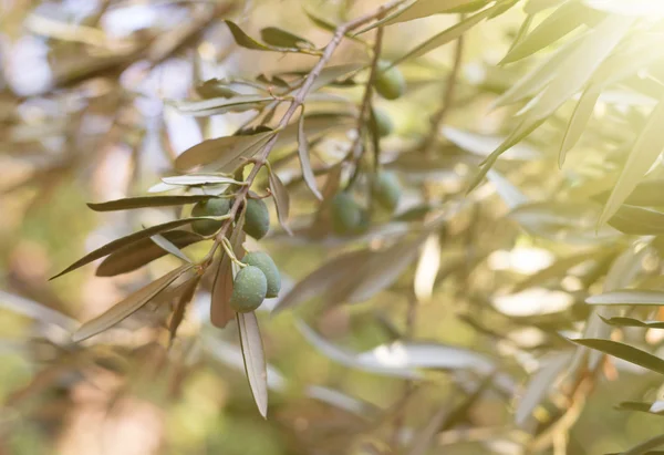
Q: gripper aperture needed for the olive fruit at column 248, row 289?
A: My estimate is 1.3 centimeters.
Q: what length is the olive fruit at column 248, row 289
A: That's around 1.9 centimeters.
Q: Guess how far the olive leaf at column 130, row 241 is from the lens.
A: Estimated at 38.2 centimeters.
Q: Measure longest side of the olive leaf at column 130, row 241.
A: It comes to about 6.9 centimeters.
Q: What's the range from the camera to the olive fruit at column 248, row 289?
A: It's roughly 37.8 centimeters from the lens.
